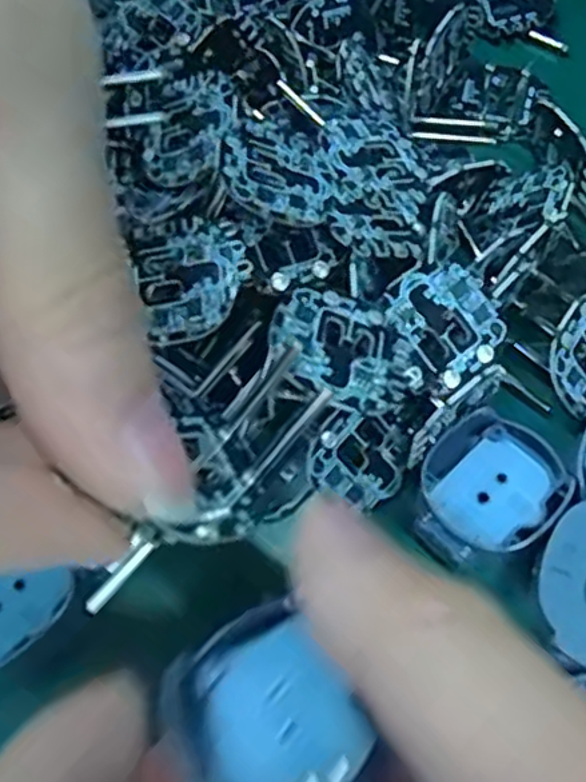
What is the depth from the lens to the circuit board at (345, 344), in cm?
13.2
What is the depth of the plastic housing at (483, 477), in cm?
15.3
